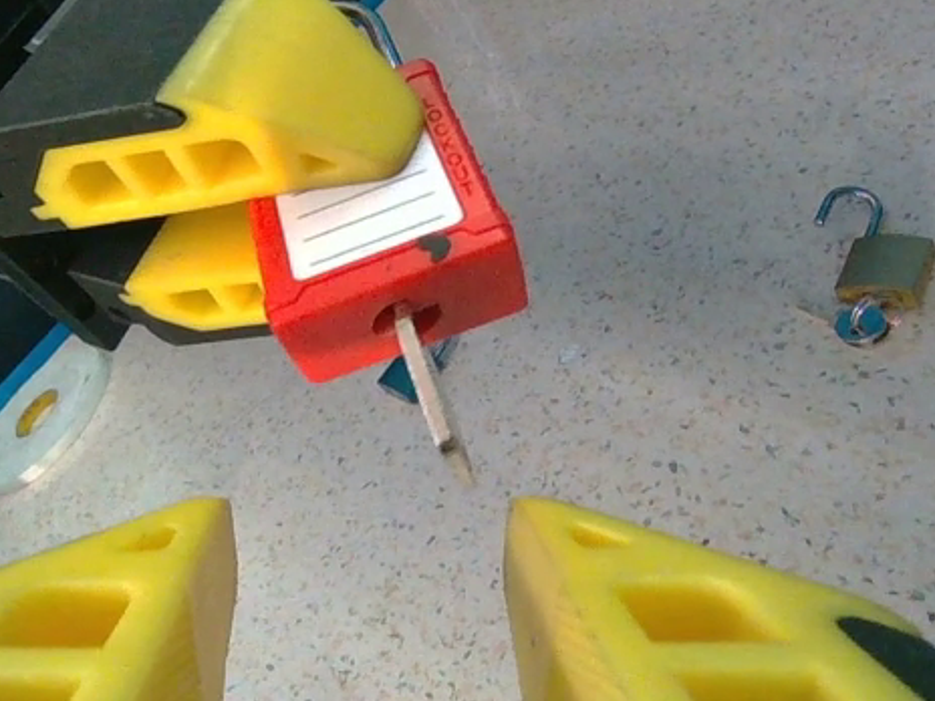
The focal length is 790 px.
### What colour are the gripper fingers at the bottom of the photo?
Yellow

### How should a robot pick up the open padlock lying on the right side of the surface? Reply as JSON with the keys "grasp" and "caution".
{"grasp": "close the fingers on opposite sides of the solid lock body", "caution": "avoid catching the open shackle or the keys at its base"}

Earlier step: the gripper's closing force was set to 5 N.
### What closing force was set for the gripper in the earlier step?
The gripper's closing force was set to 5 N.

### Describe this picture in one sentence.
A yellow-fingered gripper holds a padlock with a white label and a thin piece sticking out of its keyhole end, above a speckled surface where other padlocks lie, while another pair of yellow fingers shows at the bottom edge.

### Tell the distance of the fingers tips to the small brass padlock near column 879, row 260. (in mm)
Around 249 mm

